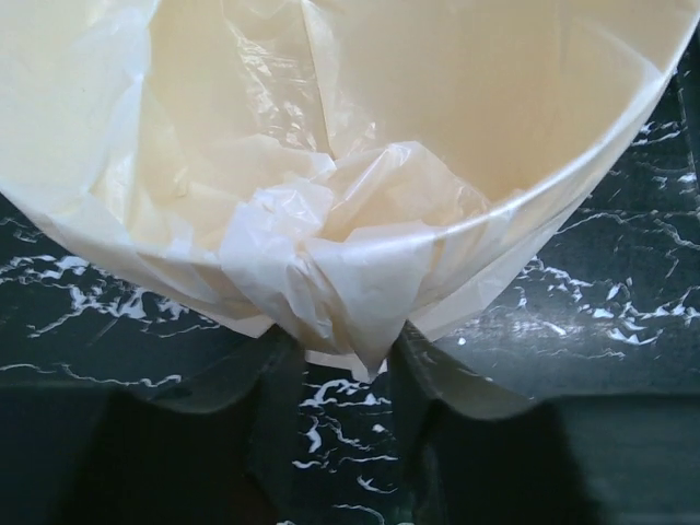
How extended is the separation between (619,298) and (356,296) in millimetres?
313

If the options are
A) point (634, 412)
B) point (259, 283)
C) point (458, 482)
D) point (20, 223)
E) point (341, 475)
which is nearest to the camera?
point (634, 412)

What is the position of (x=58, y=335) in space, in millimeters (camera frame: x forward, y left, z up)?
(346, 240, -56)

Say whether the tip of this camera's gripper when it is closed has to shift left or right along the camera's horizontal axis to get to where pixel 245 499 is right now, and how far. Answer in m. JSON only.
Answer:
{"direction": "left", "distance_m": 0.018}

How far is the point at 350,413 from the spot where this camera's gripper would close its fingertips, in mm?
191

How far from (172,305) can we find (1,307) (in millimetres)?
148

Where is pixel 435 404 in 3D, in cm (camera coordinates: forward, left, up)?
(7.5, -1.5, -2.4)

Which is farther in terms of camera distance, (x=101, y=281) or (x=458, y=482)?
(x=101, y=281)

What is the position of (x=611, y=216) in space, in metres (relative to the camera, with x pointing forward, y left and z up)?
(0.348, -0.214, 0.042)

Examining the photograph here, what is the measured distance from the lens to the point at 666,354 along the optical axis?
1.040 feet

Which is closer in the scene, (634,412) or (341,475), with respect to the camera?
(634,412)

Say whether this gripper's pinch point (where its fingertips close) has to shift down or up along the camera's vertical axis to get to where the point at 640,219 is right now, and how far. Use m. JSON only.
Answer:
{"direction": "up", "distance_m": 0.058}

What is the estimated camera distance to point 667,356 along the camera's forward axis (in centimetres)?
31.7

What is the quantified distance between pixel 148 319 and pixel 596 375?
1.155 ft

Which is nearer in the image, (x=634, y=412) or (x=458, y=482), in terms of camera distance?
(x=634, y=412)

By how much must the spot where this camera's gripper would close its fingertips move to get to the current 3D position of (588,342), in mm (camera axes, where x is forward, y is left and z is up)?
(173, -183, -39)

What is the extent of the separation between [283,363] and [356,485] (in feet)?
0.76

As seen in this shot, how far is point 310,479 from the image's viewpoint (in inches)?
12.09

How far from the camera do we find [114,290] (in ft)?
1.16

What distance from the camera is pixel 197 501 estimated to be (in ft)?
0.21

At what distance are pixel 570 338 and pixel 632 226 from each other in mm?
109

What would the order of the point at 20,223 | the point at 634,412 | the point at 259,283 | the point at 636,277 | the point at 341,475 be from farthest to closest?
the point at 20,223 → the point at 636,277 → the point at 341,475 → the point at 259,283 → the point at 634,412

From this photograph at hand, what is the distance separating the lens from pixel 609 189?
0.35 meters

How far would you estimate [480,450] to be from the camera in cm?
5.0

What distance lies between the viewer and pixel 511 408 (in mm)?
71

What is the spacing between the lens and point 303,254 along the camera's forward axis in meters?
0.09

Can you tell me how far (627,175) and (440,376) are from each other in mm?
358
